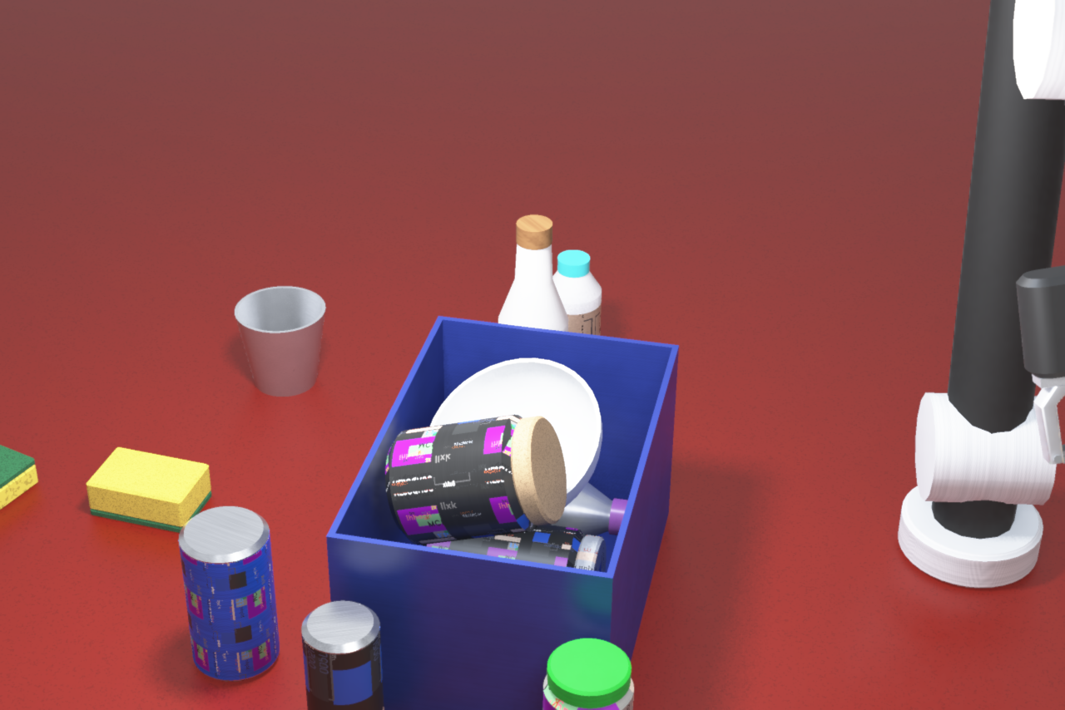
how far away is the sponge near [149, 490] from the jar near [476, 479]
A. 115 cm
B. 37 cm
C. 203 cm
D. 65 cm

B

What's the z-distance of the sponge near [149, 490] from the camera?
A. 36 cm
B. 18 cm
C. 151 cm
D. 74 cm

C

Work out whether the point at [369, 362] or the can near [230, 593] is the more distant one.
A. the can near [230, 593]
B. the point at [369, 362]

B

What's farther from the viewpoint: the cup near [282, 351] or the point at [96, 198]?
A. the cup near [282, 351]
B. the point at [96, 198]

B

